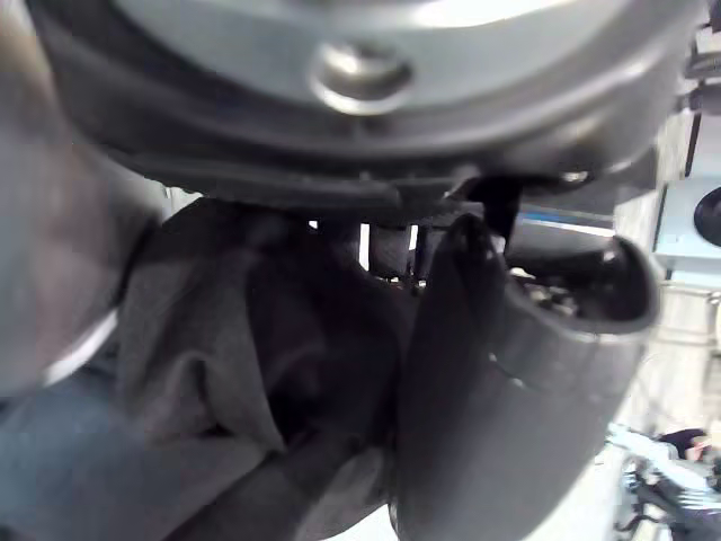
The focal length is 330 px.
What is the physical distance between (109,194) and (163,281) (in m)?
0.030

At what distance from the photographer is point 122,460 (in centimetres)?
7.1

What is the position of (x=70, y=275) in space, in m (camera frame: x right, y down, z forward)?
(-0.071, -0.003, 0.078)

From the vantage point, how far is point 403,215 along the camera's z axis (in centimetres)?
7.6

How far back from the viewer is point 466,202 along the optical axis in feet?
0.218

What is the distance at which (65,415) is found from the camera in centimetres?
7.3

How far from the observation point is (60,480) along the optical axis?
6.7 centimetres

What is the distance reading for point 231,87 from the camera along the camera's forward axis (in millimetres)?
45

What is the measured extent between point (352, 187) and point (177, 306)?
0.045 m

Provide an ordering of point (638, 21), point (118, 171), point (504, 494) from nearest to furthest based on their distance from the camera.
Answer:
point (638, 21) < point (504, 494) < point (118, 171)

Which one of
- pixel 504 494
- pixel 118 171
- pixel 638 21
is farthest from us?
pixel 118 171

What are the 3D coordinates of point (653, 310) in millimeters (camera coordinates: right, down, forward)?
(42, 3, 51)

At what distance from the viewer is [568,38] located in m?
0.041

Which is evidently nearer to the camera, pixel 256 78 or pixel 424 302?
pixel 256 78

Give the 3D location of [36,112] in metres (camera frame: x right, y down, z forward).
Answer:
(-0.068, -0.036, 0.066)

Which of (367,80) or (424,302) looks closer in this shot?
(367,80)

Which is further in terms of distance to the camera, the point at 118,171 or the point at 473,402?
the point at 118,171

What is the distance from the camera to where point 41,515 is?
0.212 feet

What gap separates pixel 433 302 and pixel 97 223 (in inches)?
3.22

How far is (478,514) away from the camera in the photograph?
63mm

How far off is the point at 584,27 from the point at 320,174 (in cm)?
4.1

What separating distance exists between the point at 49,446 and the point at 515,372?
0.094 metres

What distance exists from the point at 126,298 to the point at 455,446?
77 mm
